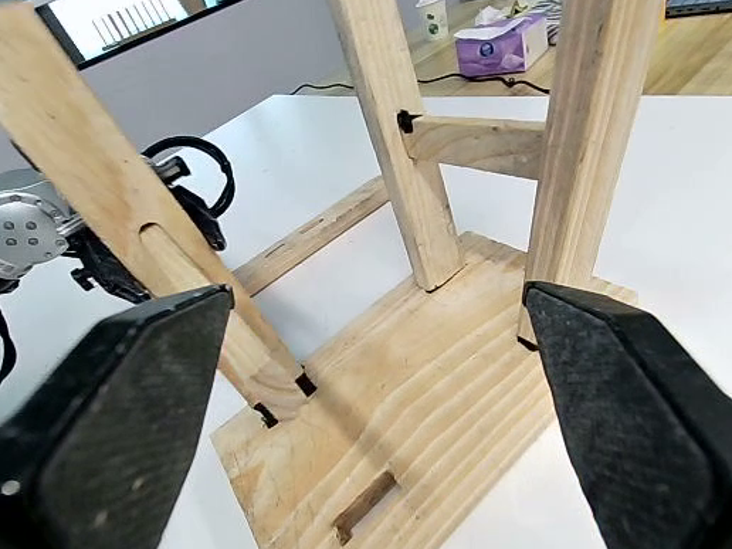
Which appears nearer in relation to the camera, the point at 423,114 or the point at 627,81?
the point at 627,81

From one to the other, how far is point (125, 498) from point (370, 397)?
206mm

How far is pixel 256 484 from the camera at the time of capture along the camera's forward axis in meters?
0.242

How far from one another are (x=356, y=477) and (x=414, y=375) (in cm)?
6.9

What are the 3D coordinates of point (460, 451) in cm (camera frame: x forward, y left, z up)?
(21.9, -4.9, -9.1)

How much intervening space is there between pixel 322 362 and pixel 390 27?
21.3cm

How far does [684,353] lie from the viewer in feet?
0.201

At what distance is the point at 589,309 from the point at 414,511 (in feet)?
0.552

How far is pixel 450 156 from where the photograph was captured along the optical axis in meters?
0.236

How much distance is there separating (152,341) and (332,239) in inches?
15.86

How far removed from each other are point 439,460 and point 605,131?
0.167 m

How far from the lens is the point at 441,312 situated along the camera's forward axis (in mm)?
297

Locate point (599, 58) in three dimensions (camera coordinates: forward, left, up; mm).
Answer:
(136, -73, 68)

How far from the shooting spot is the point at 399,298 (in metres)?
0.326

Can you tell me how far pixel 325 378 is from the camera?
28.7 centimetres

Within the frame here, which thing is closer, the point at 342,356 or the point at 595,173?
the point at 595,173

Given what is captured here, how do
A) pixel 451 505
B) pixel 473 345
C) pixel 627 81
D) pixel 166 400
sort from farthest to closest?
1. pixel 473 345
2. pixel 451 505
3. pixel 627 81
4. pixel 166 400

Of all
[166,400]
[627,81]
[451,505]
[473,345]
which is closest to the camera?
[166,400]

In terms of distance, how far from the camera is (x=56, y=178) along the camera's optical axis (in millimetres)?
175

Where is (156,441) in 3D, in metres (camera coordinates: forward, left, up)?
(0.069, 0.034, -0.027)

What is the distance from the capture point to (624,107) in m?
0.149

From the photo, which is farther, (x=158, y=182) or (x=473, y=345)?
(x=473, y=345)

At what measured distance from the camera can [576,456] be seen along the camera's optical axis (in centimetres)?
7.8
